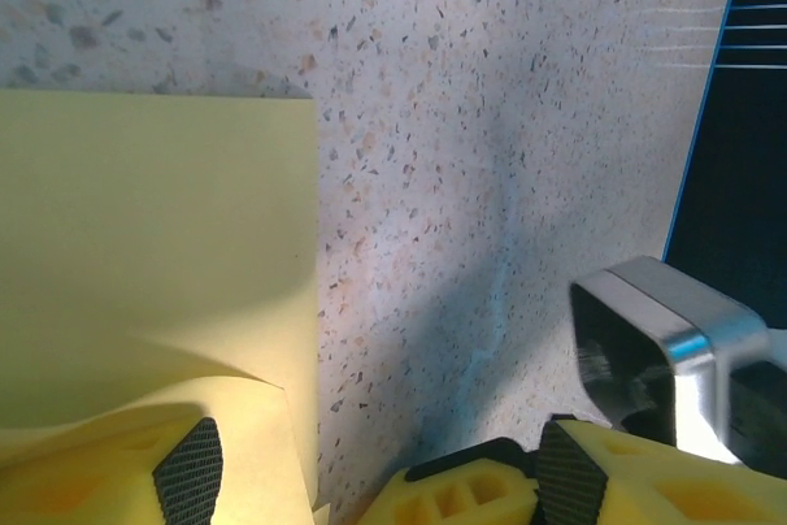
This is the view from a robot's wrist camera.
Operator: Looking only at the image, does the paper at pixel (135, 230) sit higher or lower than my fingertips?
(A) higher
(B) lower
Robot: (A) higher
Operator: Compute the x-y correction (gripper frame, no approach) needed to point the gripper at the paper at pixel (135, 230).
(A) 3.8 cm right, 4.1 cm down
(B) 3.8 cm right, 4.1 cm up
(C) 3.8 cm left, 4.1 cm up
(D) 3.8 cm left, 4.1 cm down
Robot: (C) 3.8 cm left, 4.1 cm up
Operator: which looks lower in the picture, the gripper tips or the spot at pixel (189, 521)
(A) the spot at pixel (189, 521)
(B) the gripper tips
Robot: (A) the spot at pixel (189, 521)
